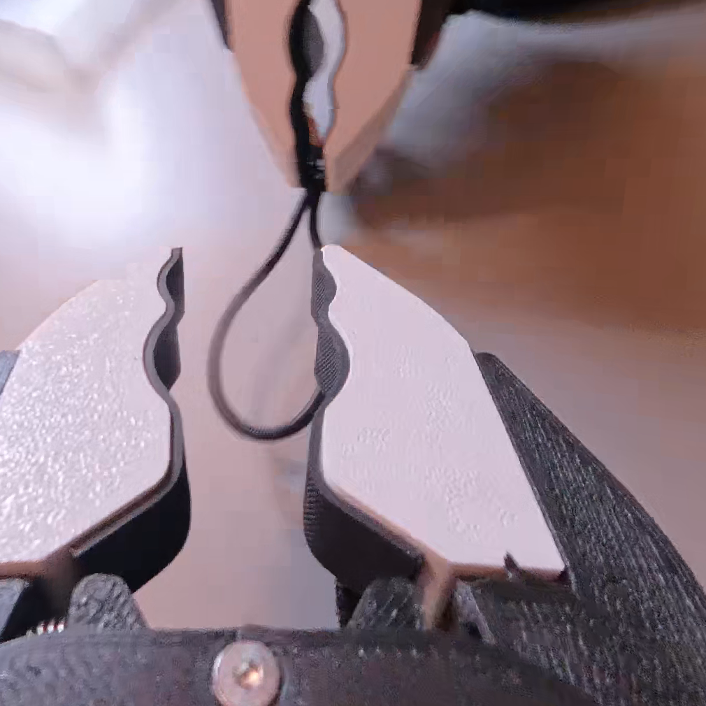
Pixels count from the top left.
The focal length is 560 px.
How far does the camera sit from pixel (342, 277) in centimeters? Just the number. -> 11.4
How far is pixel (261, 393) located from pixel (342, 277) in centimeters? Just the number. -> 9.7
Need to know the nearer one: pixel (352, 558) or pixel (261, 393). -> pixel (352, 558)
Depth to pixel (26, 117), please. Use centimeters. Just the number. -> 26.5
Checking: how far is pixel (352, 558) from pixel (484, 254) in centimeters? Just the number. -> 16.5
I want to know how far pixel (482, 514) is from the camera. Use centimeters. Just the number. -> 7.5
